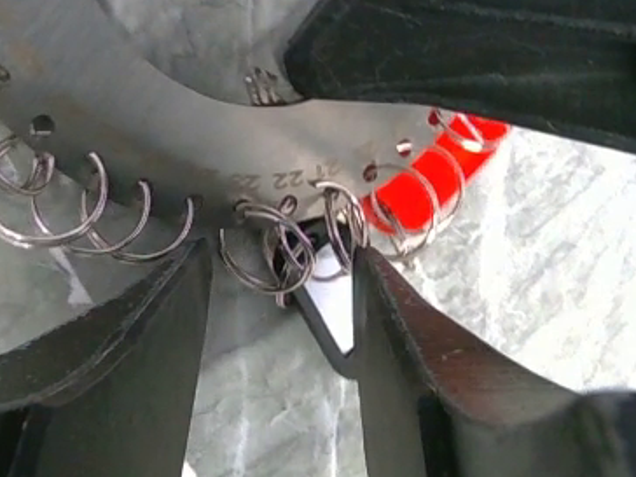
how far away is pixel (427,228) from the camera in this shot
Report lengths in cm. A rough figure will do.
about 18 centimeters
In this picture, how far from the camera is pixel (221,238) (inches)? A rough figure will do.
about 6 inches
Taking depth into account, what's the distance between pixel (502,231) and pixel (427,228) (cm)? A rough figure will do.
about 3 centimeters
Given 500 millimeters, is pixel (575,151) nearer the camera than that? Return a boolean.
true
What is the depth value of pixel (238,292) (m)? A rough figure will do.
about 0.16 meters
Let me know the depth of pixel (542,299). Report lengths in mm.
about 222 millimeters
